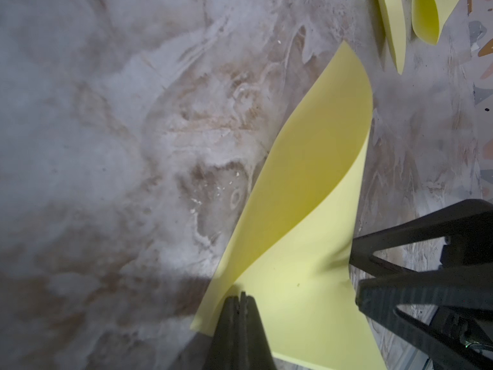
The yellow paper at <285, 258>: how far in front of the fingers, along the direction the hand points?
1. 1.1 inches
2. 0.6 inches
2.
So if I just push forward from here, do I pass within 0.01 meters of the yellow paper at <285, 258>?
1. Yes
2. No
2.
